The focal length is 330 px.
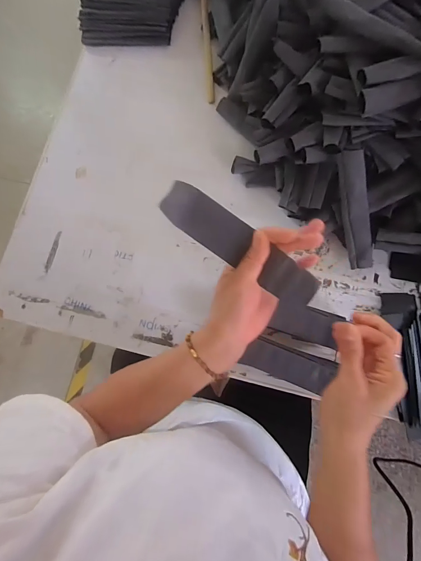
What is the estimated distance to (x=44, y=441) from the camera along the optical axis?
27.5cm

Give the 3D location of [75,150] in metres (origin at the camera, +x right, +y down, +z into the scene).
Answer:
(-0.268, -0.256, 0.643)

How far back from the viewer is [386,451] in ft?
3.944

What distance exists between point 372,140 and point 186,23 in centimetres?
48.4

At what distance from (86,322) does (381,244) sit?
529 millimetres

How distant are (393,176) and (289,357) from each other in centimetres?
33.4

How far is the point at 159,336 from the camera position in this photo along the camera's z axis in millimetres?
566

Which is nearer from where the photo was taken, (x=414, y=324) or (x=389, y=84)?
(x=389, y=84)

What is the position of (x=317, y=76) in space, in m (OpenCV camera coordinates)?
(0.164, -0.313, 0.500)

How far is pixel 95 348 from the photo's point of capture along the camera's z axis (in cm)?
137.3

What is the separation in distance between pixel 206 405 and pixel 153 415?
17.3 centimetres

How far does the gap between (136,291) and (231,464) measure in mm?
349

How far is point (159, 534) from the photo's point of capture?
23.4 centimetres

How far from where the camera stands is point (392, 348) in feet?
1.122

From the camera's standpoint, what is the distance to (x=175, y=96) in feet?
2.127

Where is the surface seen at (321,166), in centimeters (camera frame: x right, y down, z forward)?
(18.5, -19.1, 54.7)

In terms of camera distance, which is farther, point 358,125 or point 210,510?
point 358,125

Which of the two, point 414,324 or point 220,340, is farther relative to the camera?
point 414,324

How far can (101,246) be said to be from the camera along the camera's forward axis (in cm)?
61.1

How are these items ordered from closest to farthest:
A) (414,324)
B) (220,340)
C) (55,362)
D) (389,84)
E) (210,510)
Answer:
(210,510) → (220,340) → (389,84) → (414,324) → (55,362)

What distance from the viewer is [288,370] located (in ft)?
1.672

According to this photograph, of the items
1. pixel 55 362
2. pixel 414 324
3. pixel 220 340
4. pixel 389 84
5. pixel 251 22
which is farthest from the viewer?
pixel 55 362

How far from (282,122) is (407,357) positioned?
431mm
